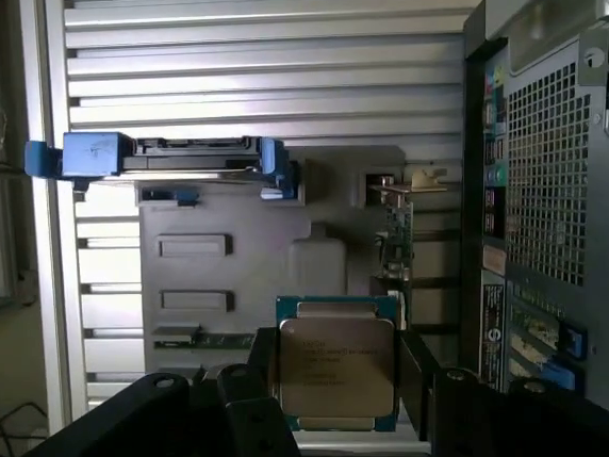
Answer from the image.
* **distance from camera to the spot at pixel <543, 214>:** 237 mm
* **the cpu z distance from camera:** 145 mm
